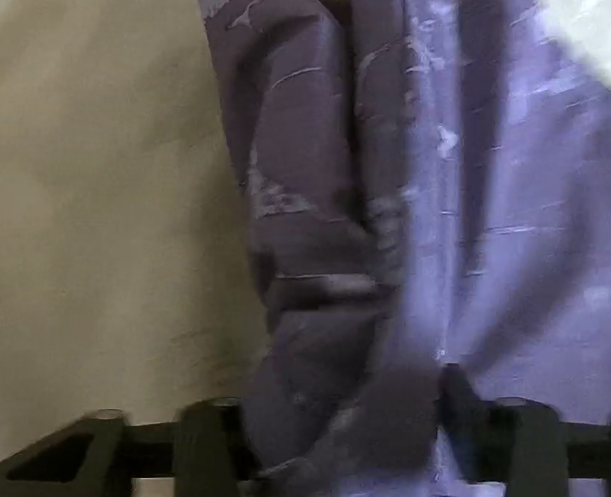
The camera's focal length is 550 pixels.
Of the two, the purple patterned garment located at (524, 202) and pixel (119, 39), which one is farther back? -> the purple patterned garment located at (524, 202)
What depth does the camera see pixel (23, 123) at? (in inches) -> ~5.9 inches
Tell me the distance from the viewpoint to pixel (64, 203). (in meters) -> ~0.152 meters
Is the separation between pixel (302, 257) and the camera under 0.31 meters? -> yep
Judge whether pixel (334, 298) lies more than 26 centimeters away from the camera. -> nope
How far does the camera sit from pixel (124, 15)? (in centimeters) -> ~17.1 centimeters
